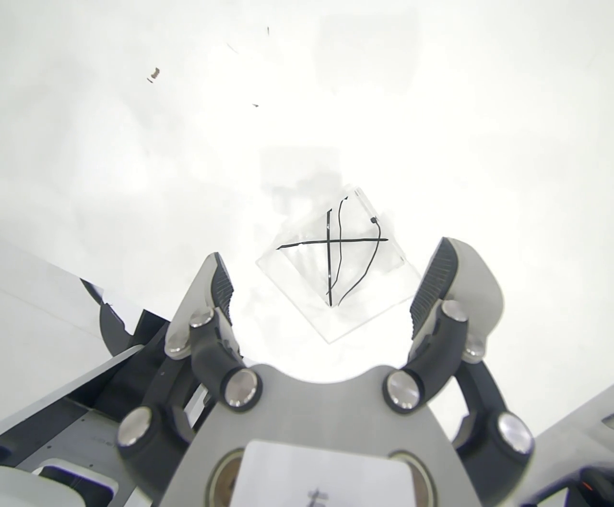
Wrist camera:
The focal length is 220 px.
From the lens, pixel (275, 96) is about 16 centimeters away.
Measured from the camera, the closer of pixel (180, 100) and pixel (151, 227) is pixel (180, 100).
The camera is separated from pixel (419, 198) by 18 centimeters.
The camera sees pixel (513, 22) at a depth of 14 centimeters.
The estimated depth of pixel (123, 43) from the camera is 15 centimeters.
